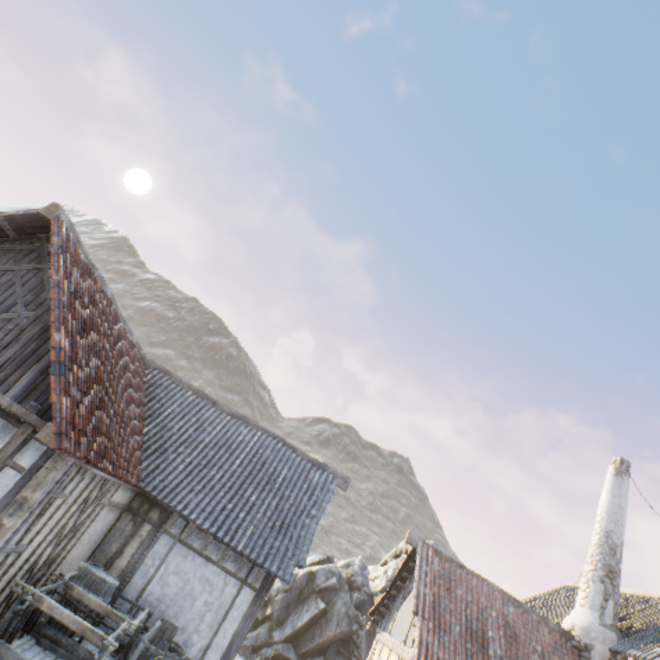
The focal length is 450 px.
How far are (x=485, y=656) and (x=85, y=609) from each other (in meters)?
10.1

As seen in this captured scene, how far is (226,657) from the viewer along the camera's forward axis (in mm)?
11252

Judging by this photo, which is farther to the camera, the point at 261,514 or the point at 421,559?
the point at 421,559

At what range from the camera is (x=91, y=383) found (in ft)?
28.3

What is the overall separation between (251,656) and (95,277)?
51.6 feet

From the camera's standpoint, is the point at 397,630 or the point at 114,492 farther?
the point at 397,630

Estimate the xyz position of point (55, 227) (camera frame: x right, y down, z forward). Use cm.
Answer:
(-482, -185, 806)

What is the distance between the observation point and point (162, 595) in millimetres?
11580

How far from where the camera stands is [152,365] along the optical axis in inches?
598

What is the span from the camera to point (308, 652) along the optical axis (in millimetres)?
19285

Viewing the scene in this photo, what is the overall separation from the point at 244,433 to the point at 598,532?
12904mm

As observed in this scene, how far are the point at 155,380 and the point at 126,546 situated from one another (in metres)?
4.70

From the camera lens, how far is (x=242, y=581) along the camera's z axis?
11.9 meters

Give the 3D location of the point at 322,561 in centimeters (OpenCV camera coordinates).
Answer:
(-24, 1097, 2266)

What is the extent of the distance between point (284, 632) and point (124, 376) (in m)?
13.9

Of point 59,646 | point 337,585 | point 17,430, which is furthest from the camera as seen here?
point 337,585

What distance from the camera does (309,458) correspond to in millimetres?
14745

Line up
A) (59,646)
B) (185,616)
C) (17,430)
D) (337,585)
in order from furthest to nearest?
(337,585)
(185,616)
(59,646)
(17,430)

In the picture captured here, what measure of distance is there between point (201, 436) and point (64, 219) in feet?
24.5

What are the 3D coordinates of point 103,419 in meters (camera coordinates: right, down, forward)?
(-4.31, 1.67, 9.11)

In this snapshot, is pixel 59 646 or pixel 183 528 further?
pixel 183 528

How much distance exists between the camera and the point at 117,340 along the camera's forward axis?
11478 millimetres

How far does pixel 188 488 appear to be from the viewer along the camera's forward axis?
39.8 ft
